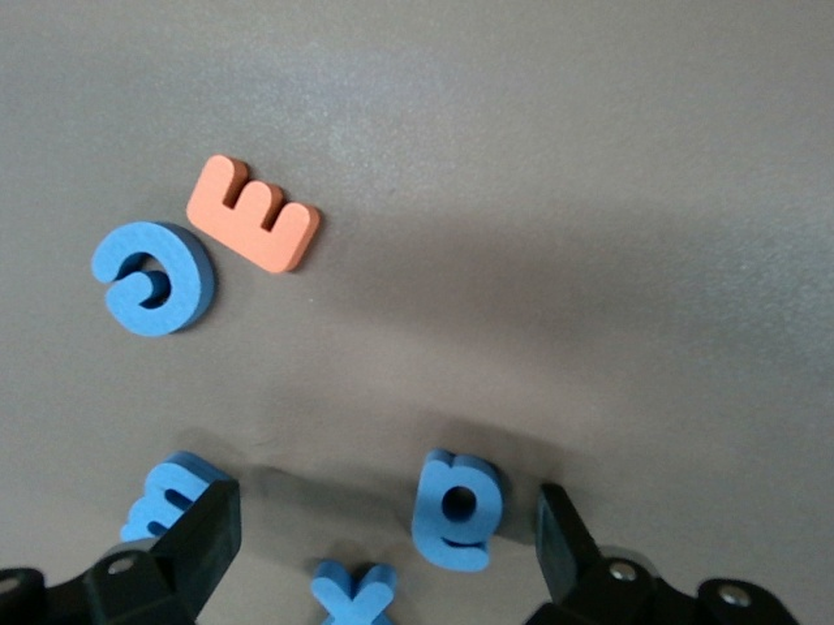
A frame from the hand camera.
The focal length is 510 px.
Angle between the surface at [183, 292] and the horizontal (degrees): 0
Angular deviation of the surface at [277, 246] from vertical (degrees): 88
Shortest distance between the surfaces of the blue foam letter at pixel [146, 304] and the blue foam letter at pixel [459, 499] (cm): 7.4
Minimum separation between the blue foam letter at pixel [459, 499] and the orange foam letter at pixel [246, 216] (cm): 6.3
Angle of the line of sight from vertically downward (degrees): 14
